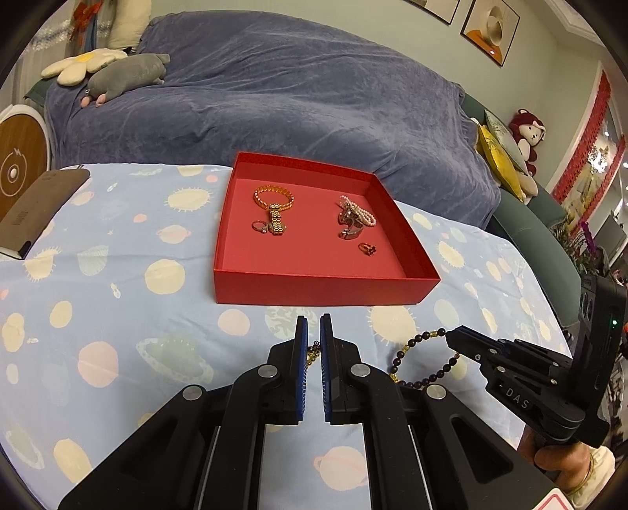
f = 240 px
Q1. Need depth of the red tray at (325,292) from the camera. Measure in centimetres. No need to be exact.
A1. 23 cm

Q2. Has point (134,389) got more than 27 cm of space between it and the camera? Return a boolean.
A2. false

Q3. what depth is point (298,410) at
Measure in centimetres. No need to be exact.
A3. 7 cm

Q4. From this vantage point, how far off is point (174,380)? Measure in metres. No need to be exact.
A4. 0.15 m

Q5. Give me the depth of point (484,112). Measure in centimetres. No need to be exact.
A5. 121 cm

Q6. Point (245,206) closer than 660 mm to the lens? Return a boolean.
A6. true

